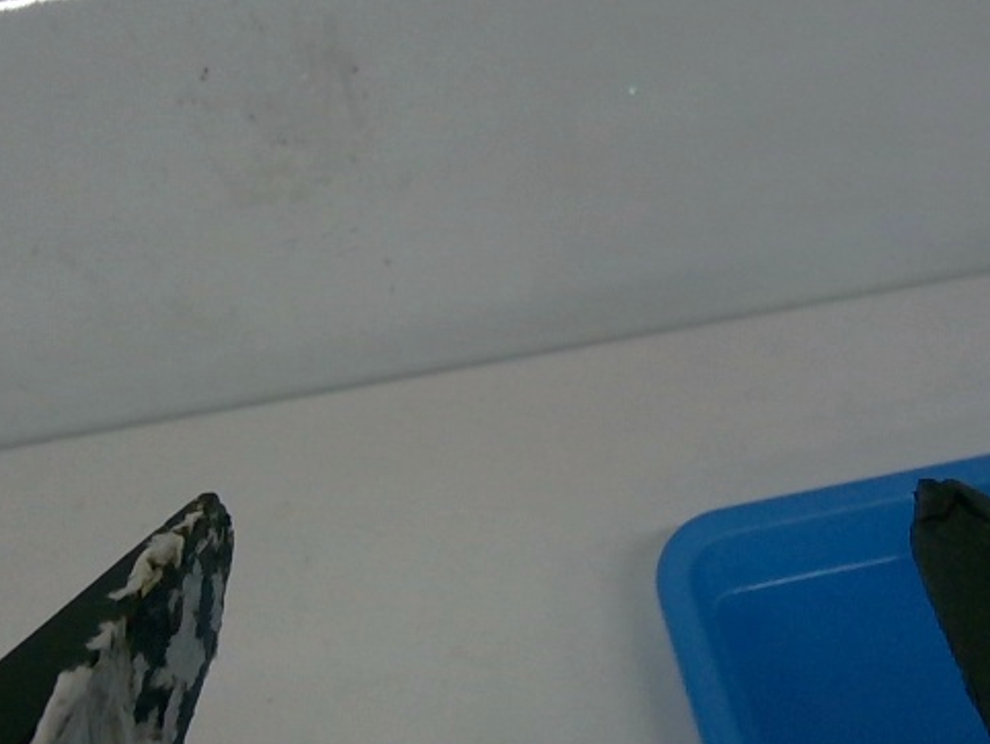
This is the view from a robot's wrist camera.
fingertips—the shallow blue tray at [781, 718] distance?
10.4 inches
